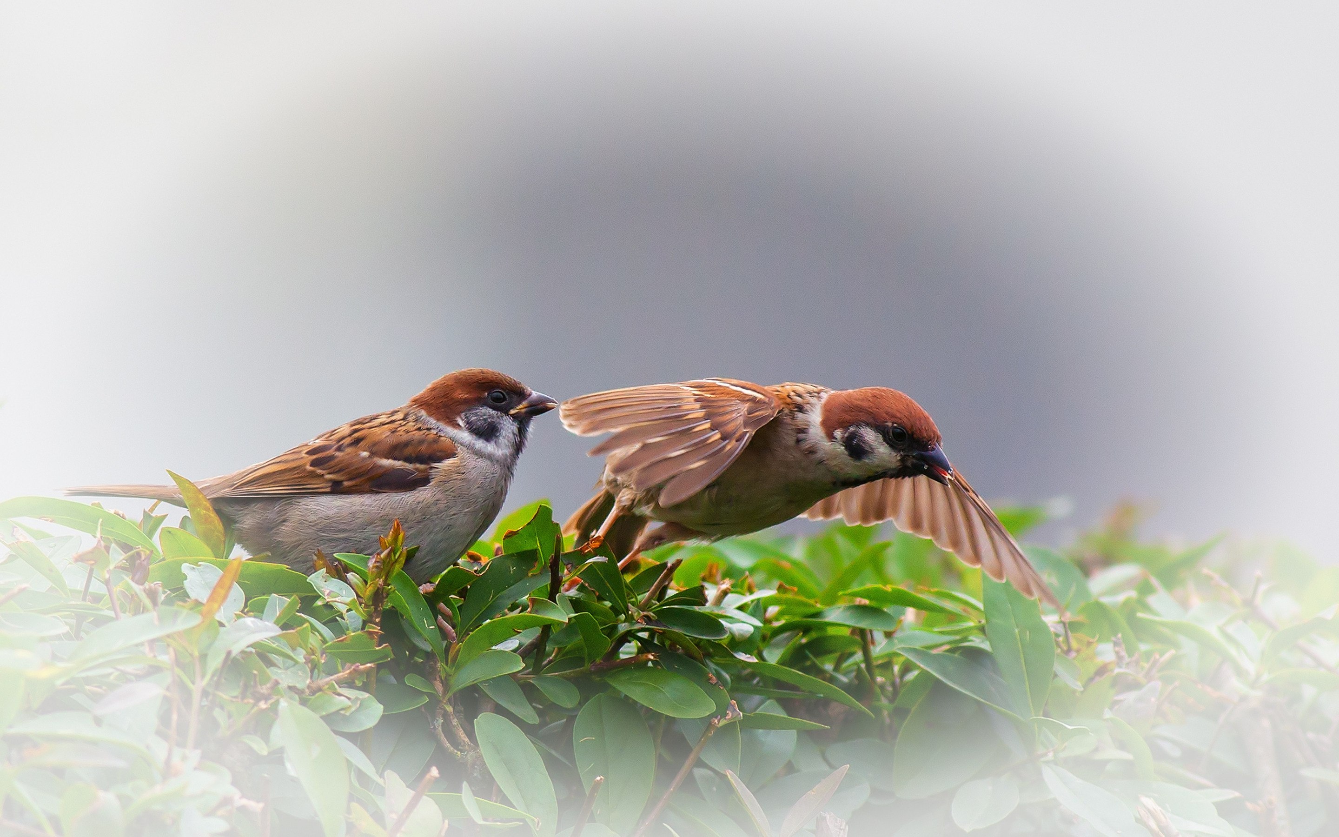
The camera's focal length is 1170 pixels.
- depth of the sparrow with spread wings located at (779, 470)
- Approximately 13 in
